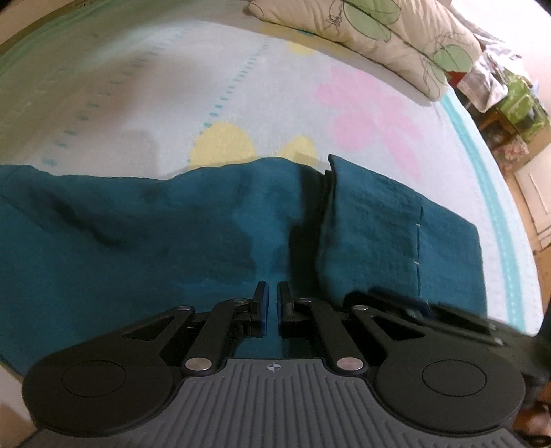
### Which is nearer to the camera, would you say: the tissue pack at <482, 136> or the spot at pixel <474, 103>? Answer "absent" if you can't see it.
absent

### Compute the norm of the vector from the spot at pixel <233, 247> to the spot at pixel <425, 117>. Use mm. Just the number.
542

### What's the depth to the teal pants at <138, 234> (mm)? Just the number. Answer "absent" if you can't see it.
166

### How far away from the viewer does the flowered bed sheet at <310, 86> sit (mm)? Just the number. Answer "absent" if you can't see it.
362

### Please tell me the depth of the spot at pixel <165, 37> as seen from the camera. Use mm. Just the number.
327

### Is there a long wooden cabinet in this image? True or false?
false

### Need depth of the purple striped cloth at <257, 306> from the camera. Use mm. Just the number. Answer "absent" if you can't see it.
absent

